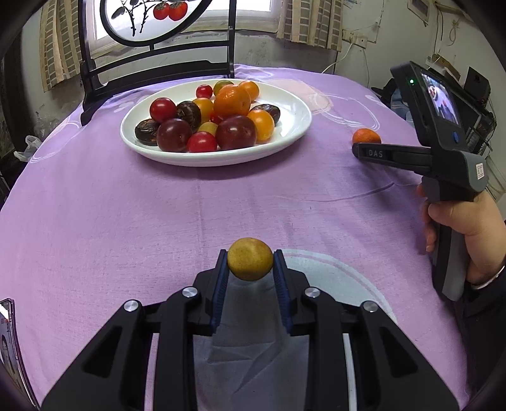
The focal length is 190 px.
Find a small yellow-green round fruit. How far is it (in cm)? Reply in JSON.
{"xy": [250, 258], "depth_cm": 10.5}
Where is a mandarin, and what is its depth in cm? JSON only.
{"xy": [366, 136], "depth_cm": 22.1}
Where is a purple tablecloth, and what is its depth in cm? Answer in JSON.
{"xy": [126, 221], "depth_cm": 14.7}
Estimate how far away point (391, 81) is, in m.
0.746
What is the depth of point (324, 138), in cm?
24.7
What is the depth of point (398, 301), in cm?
11.5
